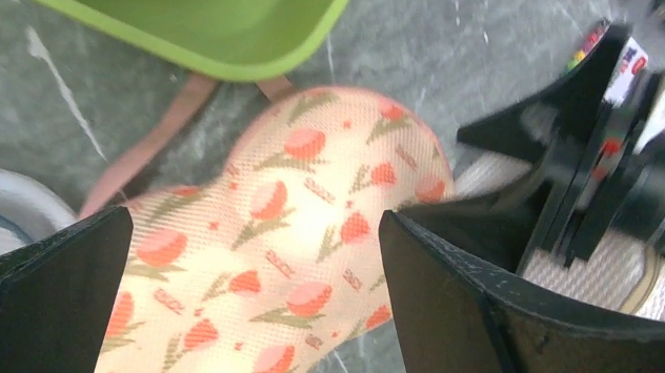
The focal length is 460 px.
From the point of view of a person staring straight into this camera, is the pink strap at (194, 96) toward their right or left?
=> right
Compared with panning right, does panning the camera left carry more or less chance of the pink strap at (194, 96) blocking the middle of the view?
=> more
